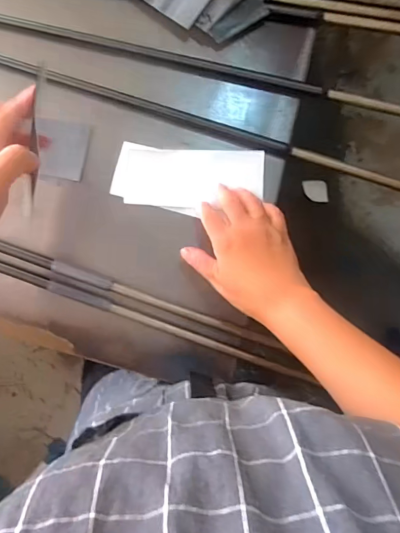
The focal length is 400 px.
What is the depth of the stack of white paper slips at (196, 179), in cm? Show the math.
Endpoints: (113, 176), (264, 186)
Real span ≈ 17.7 cm
Span in the image = sqrt((264 - 113)^2 + (186 - 176)^2) = 151 px
Distance from the camera = focal length * real span / span in the image = 400 * 17.7 / 151 = 46.9 cm
